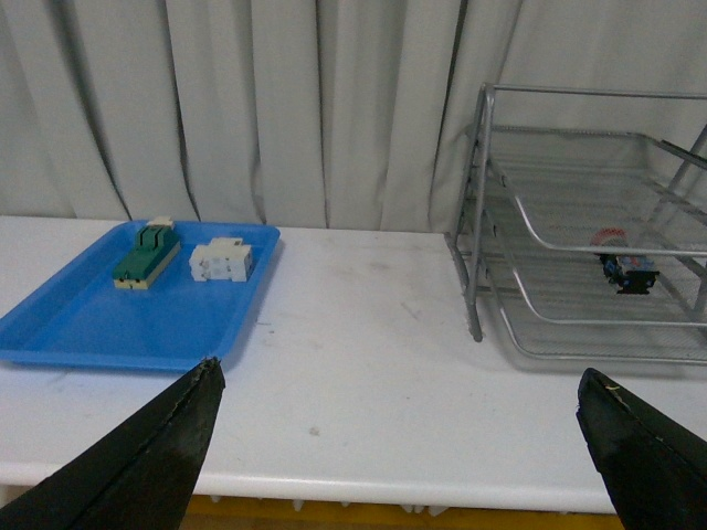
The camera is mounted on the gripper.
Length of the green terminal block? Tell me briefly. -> close to 11.6 centimeters
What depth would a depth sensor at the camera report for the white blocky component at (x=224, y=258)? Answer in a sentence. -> Its depth is about 57.9 centimeters.
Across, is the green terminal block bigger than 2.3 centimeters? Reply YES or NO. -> YES
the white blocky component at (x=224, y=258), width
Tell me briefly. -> Probably around 8.0 centimeters.
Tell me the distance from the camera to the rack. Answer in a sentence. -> I'd estimate 68.8 centimeters.
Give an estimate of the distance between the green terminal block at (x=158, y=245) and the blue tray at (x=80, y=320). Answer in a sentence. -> The distance is about 13.9 centimeters.
